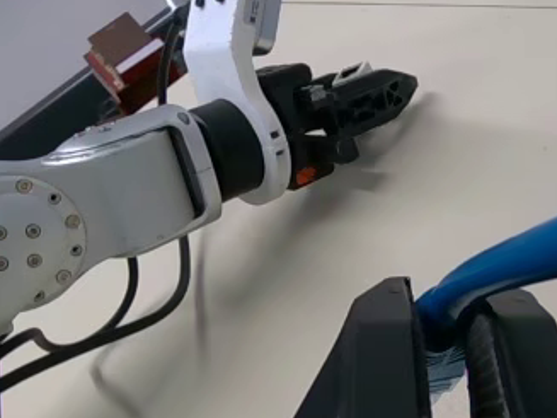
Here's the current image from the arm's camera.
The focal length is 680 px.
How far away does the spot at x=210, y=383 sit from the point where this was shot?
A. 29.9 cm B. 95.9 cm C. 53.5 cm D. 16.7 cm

A

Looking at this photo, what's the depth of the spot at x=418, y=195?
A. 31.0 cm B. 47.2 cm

A

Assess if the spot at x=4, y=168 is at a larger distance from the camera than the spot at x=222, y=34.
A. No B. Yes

A

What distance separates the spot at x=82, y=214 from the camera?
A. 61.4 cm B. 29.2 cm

B

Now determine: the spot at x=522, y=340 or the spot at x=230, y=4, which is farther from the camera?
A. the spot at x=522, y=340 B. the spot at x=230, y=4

B

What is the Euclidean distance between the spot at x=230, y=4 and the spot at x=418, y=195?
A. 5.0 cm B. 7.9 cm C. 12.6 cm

C

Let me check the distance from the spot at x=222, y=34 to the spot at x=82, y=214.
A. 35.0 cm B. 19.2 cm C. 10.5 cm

C

